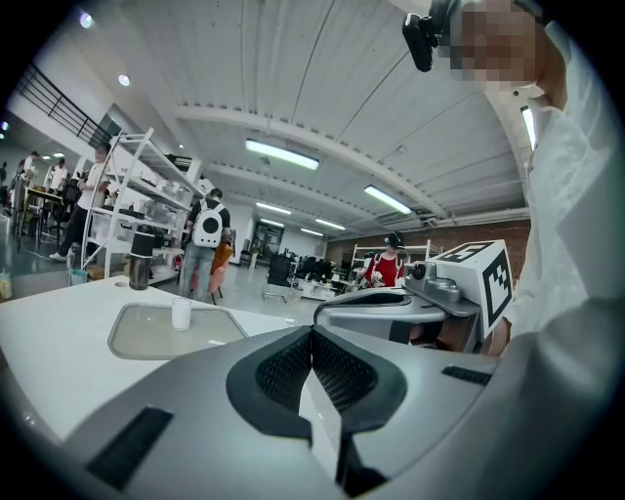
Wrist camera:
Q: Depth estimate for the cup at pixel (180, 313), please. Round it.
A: 0.31 m.
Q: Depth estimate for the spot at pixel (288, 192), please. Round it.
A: 4.15 m.
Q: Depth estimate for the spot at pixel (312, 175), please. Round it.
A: 3.15 m.
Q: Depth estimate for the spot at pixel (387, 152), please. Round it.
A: 1.91 m.
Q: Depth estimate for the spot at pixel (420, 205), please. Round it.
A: 2.99 m.
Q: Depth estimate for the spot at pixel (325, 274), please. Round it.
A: 4.76 m.
